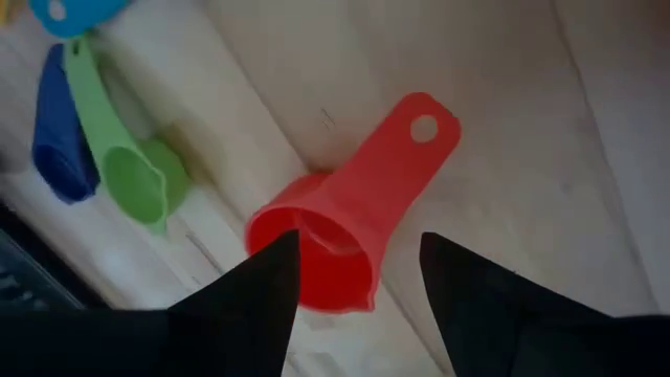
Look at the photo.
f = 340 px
Comparing the green cup seen at <140, 184> with the handle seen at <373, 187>, the object closer to the gripper's fingertips is the handle.
To get the red measuring cup seen at <345, 205> to the position of the handle seen at <373, 187>, move it in camera terms 1.1 cm to the right, 0.7 cm up and 0.0 cm forward.
